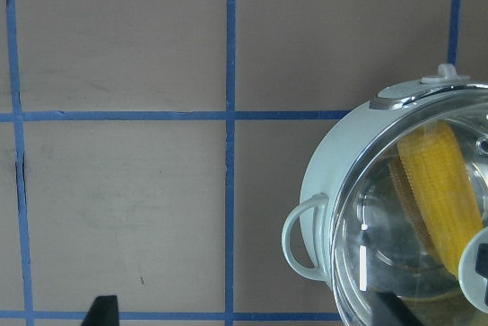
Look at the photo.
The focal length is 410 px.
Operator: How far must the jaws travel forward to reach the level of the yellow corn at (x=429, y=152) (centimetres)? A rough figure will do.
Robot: approx. 21 centimetres
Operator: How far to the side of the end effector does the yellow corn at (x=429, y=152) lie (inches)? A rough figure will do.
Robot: right 7 inches
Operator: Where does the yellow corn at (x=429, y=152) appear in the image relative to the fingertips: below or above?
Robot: above
